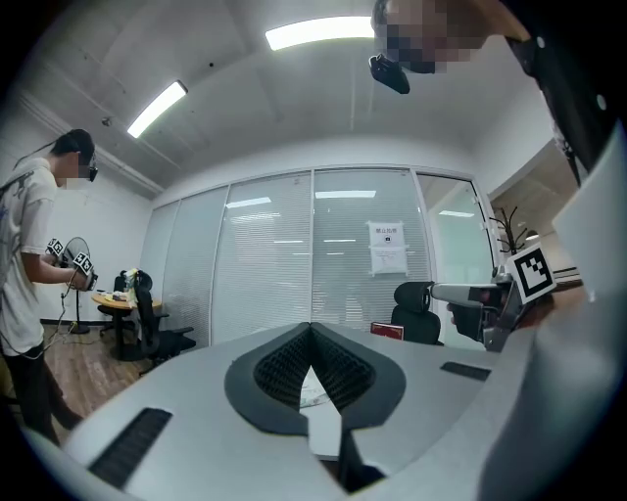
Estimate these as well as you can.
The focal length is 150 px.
1. How far away from the viewer does the surface at 369,135 sit in m? Round it. Number only.
1.5
2. Judge whether the surface at 377,294 lies more than 2 m away from the camera. Return a boolean.
false
3. Is the surface at 325,146 further back in the scene than the surface at 422,256? Return a boolean.
true
4. The surface at 377,294 and the surface at 302,268: distance in m? Round it. Number only.
0.7
5. How much is the distance from the surface at 440,196 to the surface at 369,135 in m? Round it. Number only.
1.1
6. If you stretched a string from the surface at 409,227 straight to the surface at 325,146, how long would it be in m? Round it. Number only.
1.4
7. How far away from the viewer does the surface at 409,227 sit in m? Round it. Number only.
1.2
